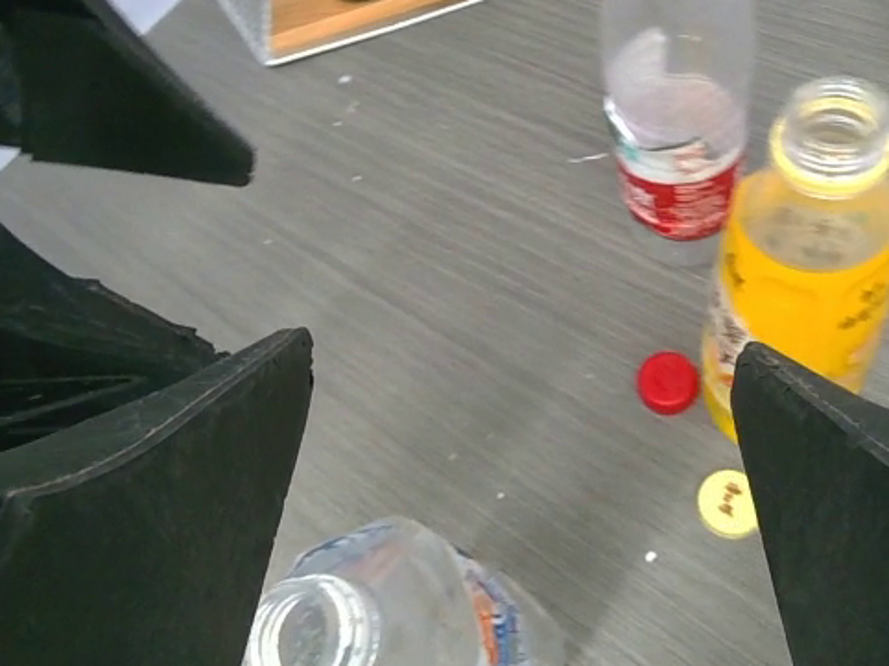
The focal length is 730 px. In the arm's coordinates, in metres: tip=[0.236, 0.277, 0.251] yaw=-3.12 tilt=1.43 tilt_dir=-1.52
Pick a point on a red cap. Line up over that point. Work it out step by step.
Red cap: at (668, 379)
Where the gripper would land: (634, 554)
Error right in the picture ≈ 0.025 m
Error up in the picture ≈ 0.081 m
Picture right, in the arm's axes = (cos(yaw), sin(yaw)) = (cos(-3.12), sin(-3.12)) = (-1.000, -0.022)
Picture up, in the arm's axes = (-sin(yaw), cos(yaw)) = (0.022, -1.000)
Move = error right × picture right + error up × picture up = 0.025 × (-1.000, -0.022) + 0.081 × (0.022, -1.000) = (-0.023, -0.082) m
New position = tip + move = (0.236, 0.277) + (-0.023, -0.082) = (0.213, 0.195) m
Distance to move = √((-0.023)² + (-0.082)²) = 0.085 m
Already lined up (within 0.02 m)? 0.085 ≥ 0.02, so no
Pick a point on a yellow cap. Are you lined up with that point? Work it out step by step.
Yellow cap: at (725, 499)
Where the gripper would land: (634, 554)
Error right in the picture ≈ 0.045 m
Error up in the picture ≈ 0.021 m
Picture right, in the arm's axes = (cos(yaw), sin(yaw)) = (cos(-3.12), sin(-3.12)) = (-1.000, -0.022)
Picture up, in the arm's axes = (-sin(yaw), cos(yaw)) = (0.022, -1.000)
Move = error right × picture right + error up × picture up = 0.045 × (-1.000, -0.022) + 0.021 × (0.022, -1.000) = (-0.045, -0.022) m
New position = tip + move = (0.236, 0.277) + (-0.045, -0.022) = (0.191, 0.255) m
Distance to move = √((-0.045)² + (-0.022)²) = 0.050 m
Lined up (within 0.02 m)? 0.050 ≥ 0.02, so no
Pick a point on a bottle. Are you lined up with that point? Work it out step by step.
Bottle: at (677, 6)
Where the gripper would land: (634, 554)
Error right in the picture ≈ 0.046 m
Error up in the picture ≈ 0.153 m
Picture right, in the arm's axes = (cos(yaw), sin(yaw)) = (cos(-3.12), sin(-3.12)) = (-1.000, -0.022)
Picture up, in the arm's axes = (-sin(yaw), cos(yaw)) = (0.022, -1.000)
Move = error right × picture right + error up × picture up = 0.046 × (-1.000, -0.022) + 0.153 × (0.022, -1.000) = (-0.043, -0.154) m
New position = tip + move = (0.236, 0.277) + (-0.043, -0.154) = (0.193, 0.123) m
Distance to move = √((-0.043)² + (-0.154)²) = 0.160 m
Lined up (within 0.02 m)? 0.160 ≥ 0.02, so no
